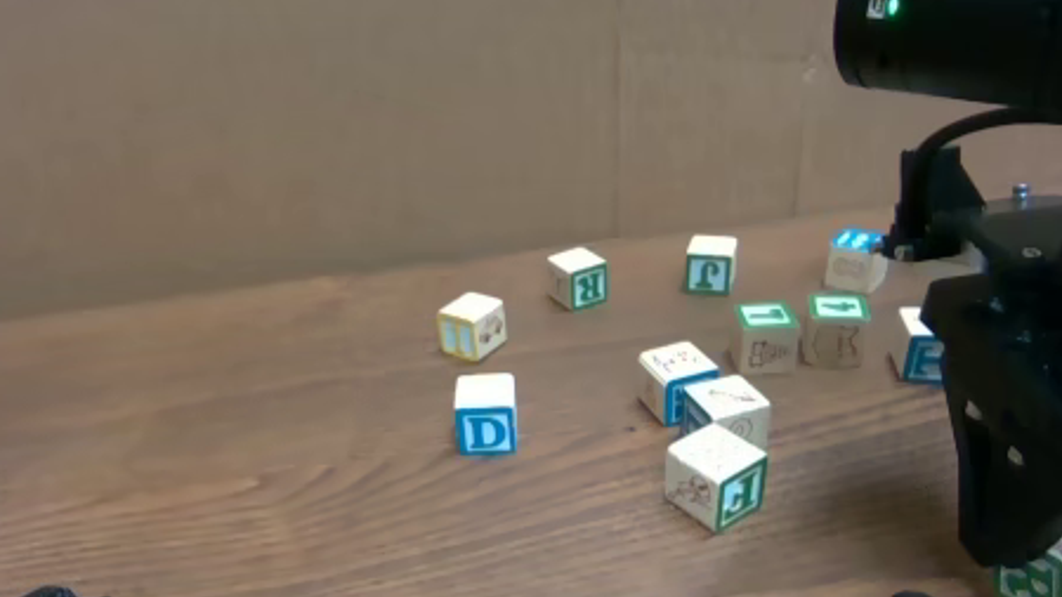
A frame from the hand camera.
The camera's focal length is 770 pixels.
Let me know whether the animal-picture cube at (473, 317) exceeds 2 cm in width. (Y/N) Y
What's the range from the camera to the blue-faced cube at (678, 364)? 39.4 cm
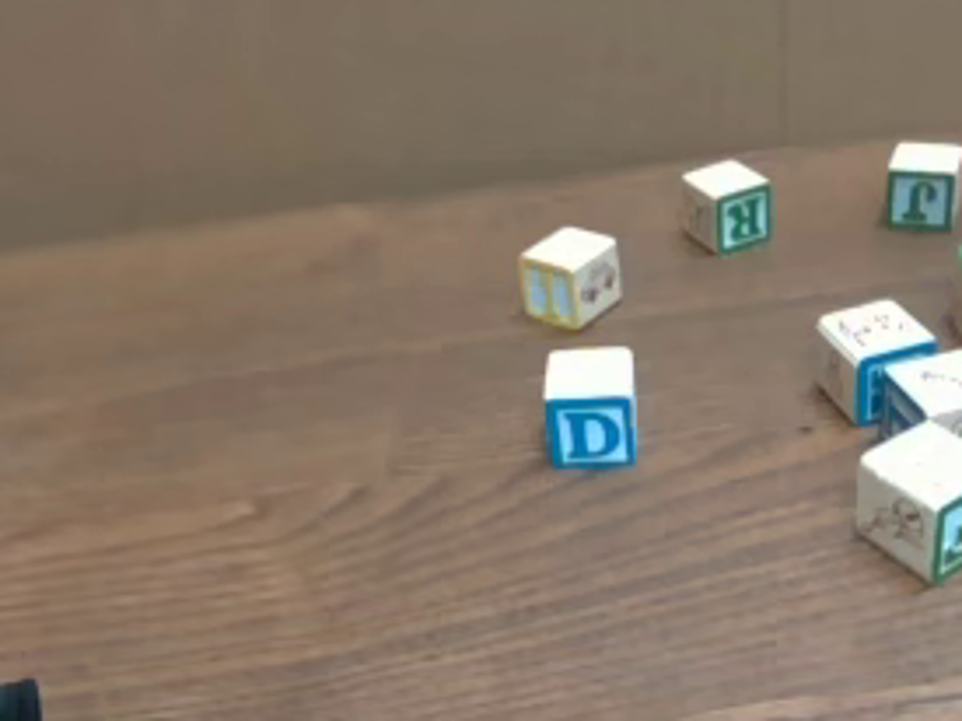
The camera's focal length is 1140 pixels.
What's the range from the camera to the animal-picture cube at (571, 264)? 46.2 cm
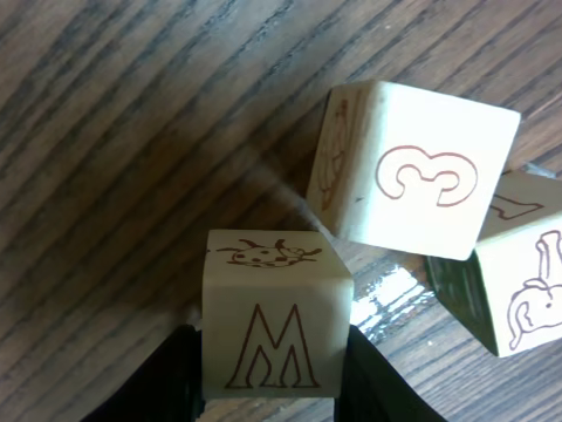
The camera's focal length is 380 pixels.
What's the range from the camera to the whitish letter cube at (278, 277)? 7.8 cm
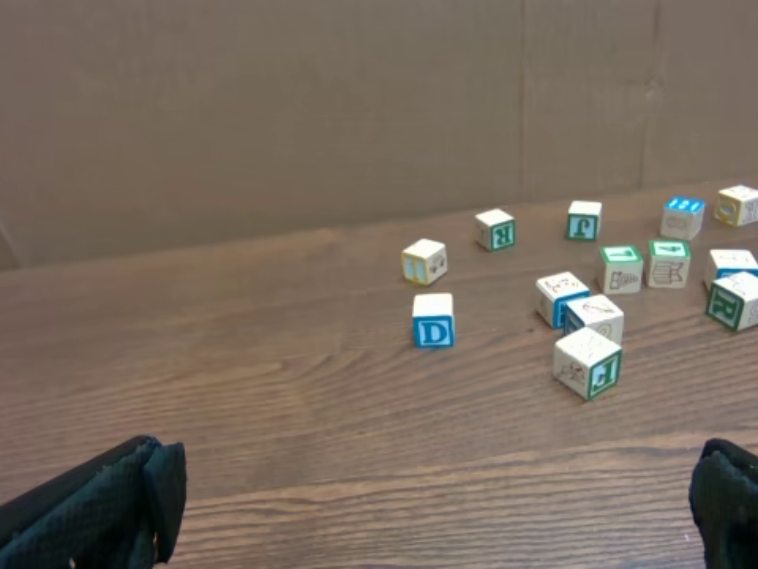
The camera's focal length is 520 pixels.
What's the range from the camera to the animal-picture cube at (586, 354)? 32.4 cm
